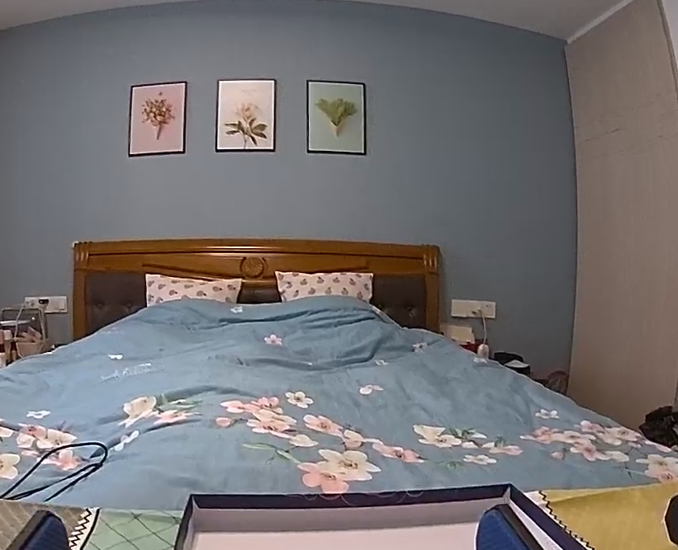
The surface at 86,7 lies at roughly 233.9 centimeters from the camera.
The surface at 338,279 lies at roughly 231.3 centimeters from the camera.
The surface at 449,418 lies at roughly 110.6 centimeters from the camera.
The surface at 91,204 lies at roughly 239.9 centimeters from the camera.
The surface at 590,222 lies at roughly 259.7 centimeters from the camera.
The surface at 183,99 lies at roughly 246.2 centimeters from the camera.
